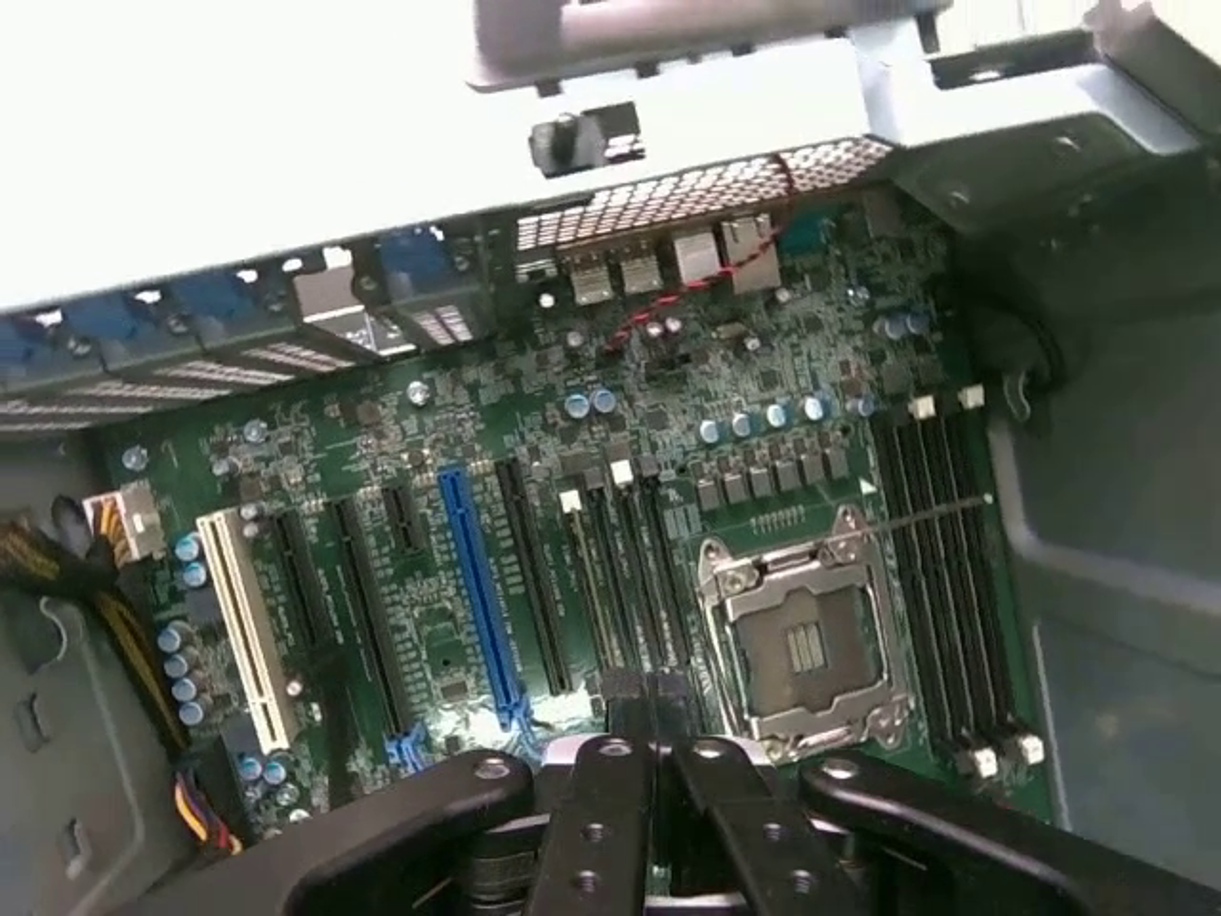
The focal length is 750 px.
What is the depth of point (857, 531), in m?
0.29
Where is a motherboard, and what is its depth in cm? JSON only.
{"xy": [722, 485], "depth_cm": 29.0}
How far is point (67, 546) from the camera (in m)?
0.24
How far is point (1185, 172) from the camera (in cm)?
18.6
